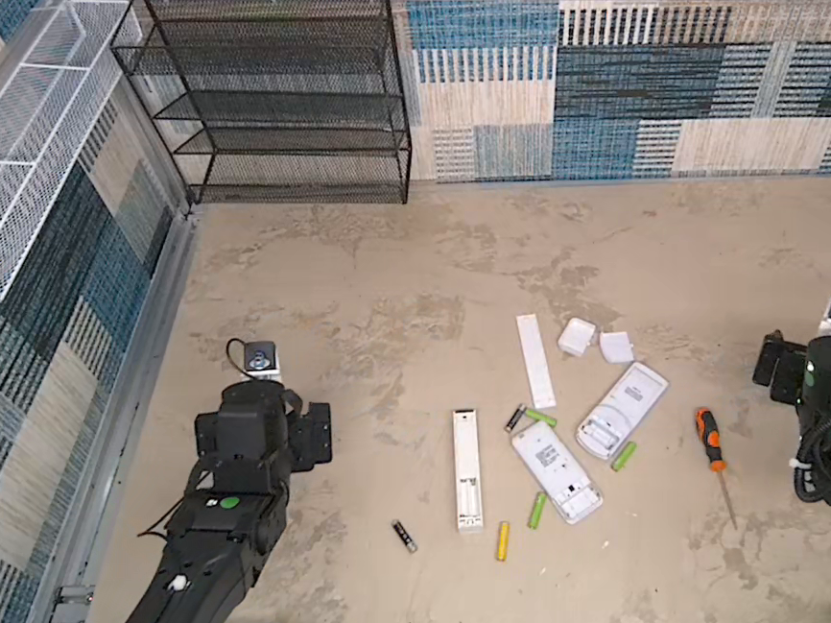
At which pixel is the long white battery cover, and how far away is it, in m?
(531, 333), 1.052 m
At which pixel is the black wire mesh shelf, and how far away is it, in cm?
(249, 92), 112.2 cm
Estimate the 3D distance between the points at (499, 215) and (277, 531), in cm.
67.3
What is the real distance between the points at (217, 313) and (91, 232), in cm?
20.0
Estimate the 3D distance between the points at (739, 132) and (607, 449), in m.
0.604
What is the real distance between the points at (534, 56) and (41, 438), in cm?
82.7
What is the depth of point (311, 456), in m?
0.793
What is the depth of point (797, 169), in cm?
128.5
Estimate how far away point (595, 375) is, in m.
0.999
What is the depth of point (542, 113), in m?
1.185
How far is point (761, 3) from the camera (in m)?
1.044
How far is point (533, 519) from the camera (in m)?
0.876
